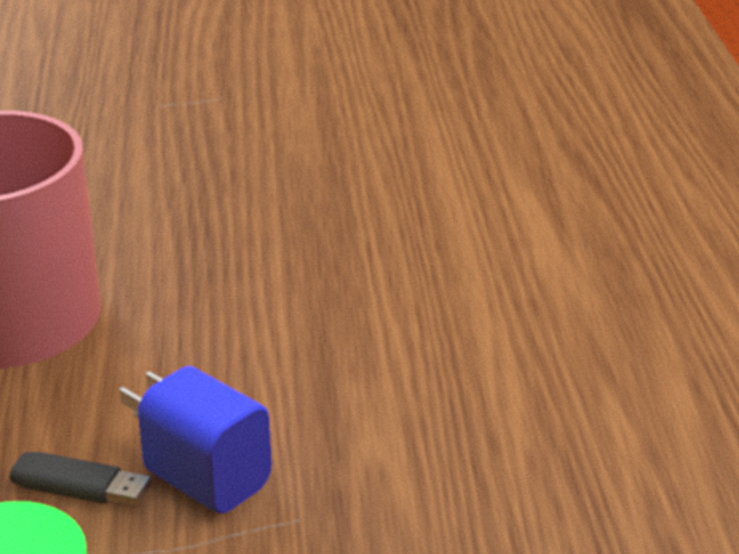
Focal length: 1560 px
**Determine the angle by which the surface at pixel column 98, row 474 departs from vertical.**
About 89°.

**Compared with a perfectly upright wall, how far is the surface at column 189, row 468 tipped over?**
About 0°.

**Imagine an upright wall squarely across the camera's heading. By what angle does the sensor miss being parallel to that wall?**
About 33°.

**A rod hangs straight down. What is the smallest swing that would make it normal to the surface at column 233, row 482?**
About 90°.

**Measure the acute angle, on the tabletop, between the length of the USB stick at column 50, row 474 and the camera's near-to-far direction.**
About 73°.

